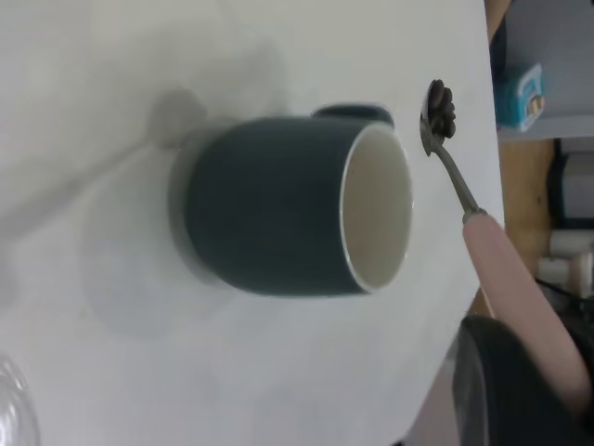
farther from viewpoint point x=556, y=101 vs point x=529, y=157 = point x=529, y=157
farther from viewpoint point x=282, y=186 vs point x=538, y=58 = point x=538, y=58
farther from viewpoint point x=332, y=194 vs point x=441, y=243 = point x=441, y=243
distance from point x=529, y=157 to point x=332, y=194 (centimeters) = 481.0
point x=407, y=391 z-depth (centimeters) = 54.1
